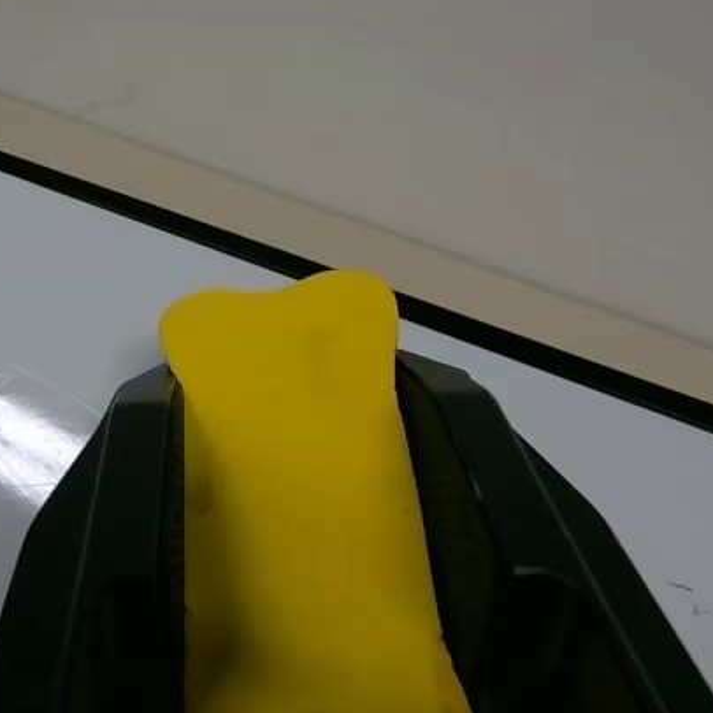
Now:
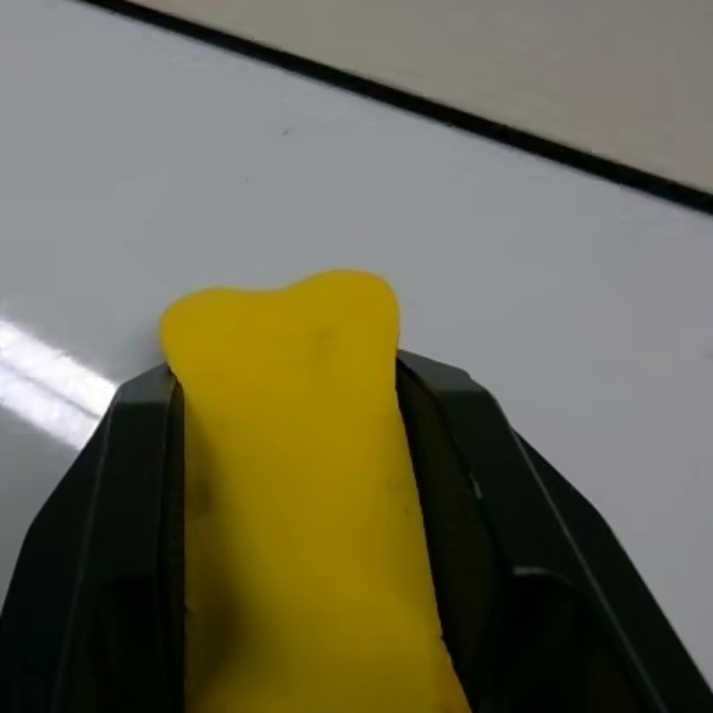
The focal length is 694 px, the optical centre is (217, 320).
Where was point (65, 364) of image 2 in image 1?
hidden
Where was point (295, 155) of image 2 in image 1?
hidden
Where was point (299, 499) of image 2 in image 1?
moved
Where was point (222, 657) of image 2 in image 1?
on the gripper
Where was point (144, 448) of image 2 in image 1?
on the gripper
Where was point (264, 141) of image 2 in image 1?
hidden
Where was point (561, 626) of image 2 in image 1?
on the gripper
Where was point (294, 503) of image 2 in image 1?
moved
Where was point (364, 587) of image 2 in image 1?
moved
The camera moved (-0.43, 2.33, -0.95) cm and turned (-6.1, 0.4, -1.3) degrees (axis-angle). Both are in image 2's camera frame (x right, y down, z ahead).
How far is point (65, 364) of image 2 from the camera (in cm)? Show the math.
Match in image 1: hidden, so can't triangulate
Depth ≈ 12.4 cm
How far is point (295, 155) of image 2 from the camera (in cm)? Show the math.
Match in image 1: hidden, so can't triangulate
Depth ≈ 13.7 cm
